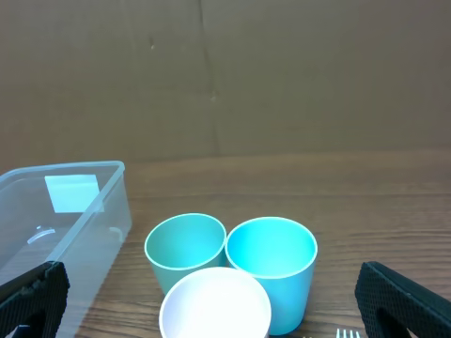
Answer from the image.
In a Cartesian frame with y pointing up over the image, would subtracting the y of the white cup @ (215, 303) from the y of the teal cup @ (272, 249) give a negative or positive number?

positive

Is 'go right' good advice for getting the gripper to the teal cup @ (272, 249), judging by the camera view?

yes

